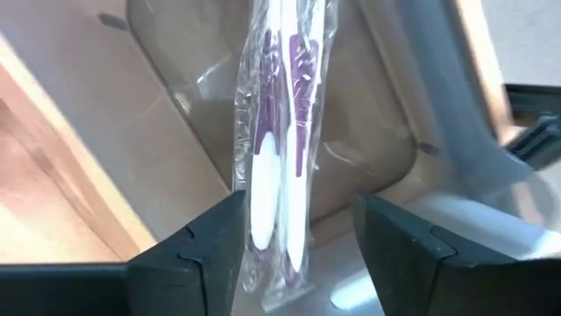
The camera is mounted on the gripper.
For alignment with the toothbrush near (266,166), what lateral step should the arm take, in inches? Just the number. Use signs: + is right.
-0.7

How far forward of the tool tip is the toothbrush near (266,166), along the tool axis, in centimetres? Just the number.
3.3

